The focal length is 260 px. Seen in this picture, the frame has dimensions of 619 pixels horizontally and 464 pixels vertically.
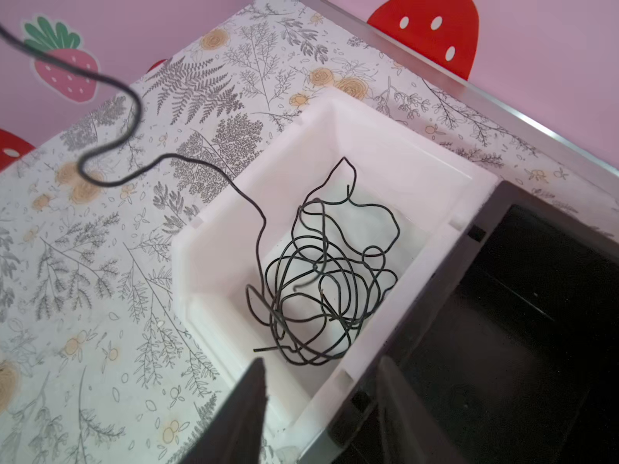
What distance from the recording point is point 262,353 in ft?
0.556

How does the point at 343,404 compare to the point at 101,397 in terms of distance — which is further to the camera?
the point at 101,397

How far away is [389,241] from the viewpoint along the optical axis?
0.205m

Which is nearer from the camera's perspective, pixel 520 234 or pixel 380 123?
pixel 520 234

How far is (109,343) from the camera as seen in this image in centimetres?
22.7

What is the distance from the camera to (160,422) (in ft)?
0.645

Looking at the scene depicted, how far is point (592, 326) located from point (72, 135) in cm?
52.5

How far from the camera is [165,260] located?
245 millimetres

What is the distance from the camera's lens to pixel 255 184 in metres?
0.166

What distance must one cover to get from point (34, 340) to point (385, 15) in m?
0.481

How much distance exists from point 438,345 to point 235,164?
236 millimetres

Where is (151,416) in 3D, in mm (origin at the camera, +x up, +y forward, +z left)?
(-126, 199, 115)

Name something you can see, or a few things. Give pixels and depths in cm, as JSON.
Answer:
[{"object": "black bin", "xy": [558, 321], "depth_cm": 16.4}, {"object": "white bin", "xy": [397, 161], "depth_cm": 16.8}]

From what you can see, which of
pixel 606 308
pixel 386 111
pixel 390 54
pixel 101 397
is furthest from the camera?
pixel 390 54

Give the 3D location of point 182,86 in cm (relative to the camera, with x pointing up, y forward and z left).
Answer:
(17.2, 33.3, 16.0)

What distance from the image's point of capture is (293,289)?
0.686 ft

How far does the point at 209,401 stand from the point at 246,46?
37.2 cm

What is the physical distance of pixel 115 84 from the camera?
1.305ft
